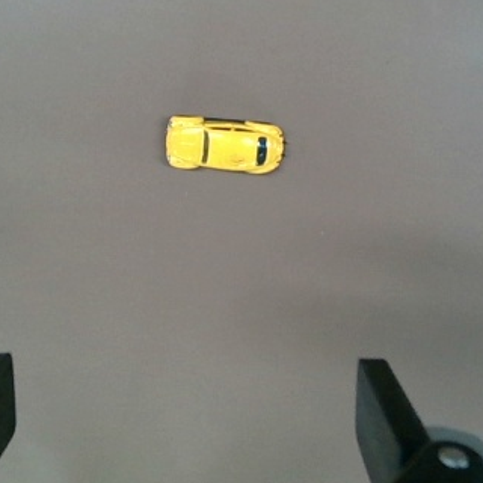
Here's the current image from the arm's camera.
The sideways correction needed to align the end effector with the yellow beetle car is 30 millimeters right.
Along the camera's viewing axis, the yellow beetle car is 513 millimeters out.
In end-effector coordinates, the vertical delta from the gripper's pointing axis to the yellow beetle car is 28 millimeters up.
